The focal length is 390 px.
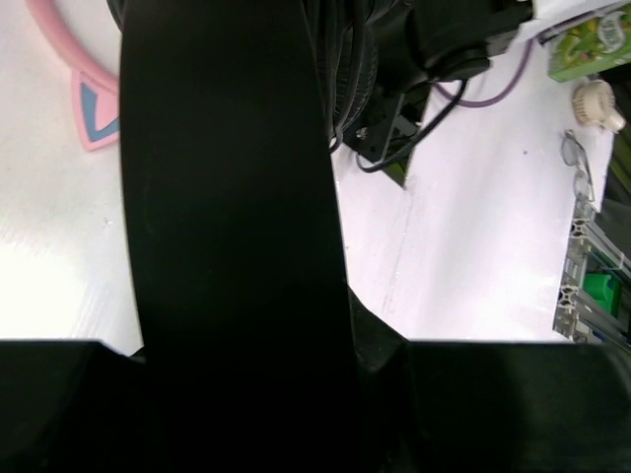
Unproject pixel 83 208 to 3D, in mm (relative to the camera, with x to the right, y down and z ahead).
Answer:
(-155, -21, 256)

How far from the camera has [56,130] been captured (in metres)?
0.248

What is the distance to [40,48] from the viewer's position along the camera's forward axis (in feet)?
0.799

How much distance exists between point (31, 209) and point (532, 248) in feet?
1.980

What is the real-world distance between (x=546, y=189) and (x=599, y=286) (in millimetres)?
216

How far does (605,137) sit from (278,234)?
888 millimetres

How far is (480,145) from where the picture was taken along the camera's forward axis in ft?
1.652

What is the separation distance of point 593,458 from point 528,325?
61.8cm

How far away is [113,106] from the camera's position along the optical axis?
24.6 cm

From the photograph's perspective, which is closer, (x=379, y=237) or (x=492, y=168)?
(x=379, y=237)

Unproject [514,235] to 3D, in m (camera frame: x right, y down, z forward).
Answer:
(0.281, -0.007, 0.545)

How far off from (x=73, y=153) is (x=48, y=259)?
7.1 centimetres

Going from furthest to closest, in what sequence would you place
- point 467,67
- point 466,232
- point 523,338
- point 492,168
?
1. point 523,338
2. point 492,168
3. point 466,232
4. point 467,67

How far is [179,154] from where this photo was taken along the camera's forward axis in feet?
0.190

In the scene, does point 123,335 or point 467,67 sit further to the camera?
point 467,67

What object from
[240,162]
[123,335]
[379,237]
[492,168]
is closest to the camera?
[240,162]

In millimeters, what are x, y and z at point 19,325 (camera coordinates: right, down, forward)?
(-182, 53, 236)

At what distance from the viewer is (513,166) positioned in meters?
0.546

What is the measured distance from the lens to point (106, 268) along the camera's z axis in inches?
10.35

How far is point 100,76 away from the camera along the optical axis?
240 mm

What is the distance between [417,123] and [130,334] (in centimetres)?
35.6

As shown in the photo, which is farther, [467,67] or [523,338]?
[523,338]

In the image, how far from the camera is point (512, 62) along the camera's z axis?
1.799 feet
